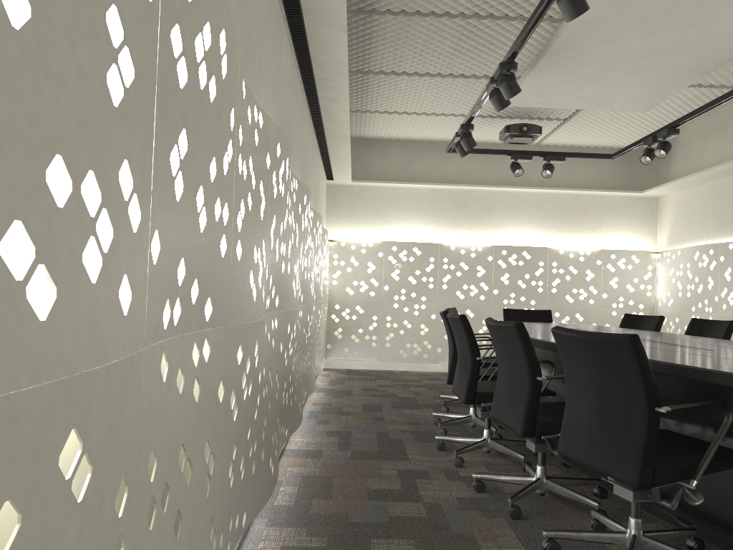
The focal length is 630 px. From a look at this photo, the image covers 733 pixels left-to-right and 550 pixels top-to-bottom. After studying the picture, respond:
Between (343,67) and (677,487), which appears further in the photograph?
(343,67)

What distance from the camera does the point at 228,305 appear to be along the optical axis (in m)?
1.49

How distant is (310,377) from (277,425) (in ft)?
6.47

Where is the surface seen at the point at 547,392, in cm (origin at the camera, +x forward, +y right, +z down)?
(316, 90, 58)

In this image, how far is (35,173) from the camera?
557 mm

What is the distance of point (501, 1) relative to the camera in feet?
11.7

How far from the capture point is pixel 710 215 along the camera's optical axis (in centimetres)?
603

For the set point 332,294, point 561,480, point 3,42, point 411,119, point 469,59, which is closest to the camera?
point 3,42

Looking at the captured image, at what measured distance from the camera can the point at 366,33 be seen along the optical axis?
159 inches

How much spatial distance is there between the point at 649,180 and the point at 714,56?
3.98 meters

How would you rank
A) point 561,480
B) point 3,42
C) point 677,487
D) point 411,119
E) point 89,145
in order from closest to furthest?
point 3,42 → point 89,145 → point 677,487 → point 561,480 → point 411,119

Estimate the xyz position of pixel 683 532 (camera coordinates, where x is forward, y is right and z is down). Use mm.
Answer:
(2141, 1068, 868)

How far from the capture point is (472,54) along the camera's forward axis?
432cm

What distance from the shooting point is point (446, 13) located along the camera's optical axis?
3765 millimetres

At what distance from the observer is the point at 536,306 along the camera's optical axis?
6.90 m

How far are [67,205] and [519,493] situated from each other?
2263 millimetres

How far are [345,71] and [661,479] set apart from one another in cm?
248

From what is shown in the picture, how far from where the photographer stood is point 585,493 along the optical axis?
2794 millimetres

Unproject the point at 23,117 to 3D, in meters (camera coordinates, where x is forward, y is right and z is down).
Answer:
(0.54, -0.29, -0.13)

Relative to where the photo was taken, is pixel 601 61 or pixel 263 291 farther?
pixel 601 61

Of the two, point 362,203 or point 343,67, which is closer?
point 343,67

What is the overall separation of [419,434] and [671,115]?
12.4 ft

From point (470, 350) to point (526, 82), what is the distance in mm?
1749
